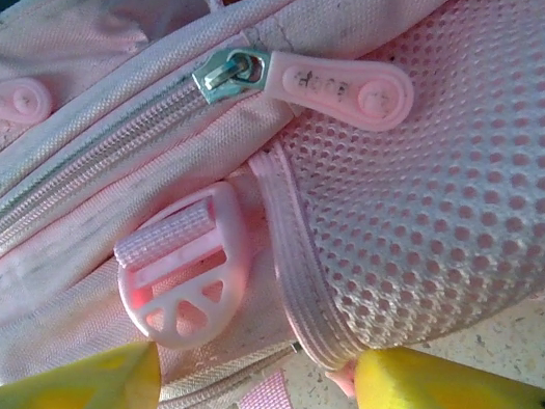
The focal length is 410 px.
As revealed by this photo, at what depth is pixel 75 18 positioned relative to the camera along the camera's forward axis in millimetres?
118

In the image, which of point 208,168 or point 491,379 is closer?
point 491,379

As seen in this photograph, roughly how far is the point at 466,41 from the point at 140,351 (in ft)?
0.323

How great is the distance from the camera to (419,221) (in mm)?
82

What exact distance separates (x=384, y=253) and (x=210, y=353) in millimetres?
53

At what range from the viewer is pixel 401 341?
0.277 ft

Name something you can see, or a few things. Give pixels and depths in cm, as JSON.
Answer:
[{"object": "pink strap buckle", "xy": [189, 270], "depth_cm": 9.9}]

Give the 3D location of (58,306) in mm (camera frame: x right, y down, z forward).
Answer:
(-61, 29, 111)

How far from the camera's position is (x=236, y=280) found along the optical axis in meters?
0.096

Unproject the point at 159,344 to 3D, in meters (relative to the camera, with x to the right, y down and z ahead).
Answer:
(-0.028, 0.034, 0.097)

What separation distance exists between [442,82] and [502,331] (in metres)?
0.086

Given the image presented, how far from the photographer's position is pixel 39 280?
0.377 feet

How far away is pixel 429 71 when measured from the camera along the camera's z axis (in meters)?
0.096

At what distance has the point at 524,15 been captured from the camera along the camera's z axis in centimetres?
9.2

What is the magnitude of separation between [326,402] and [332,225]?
10.6 centimetres

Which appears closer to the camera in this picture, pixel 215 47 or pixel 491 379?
pixel 491 379

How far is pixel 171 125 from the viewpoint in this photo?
9.9cm
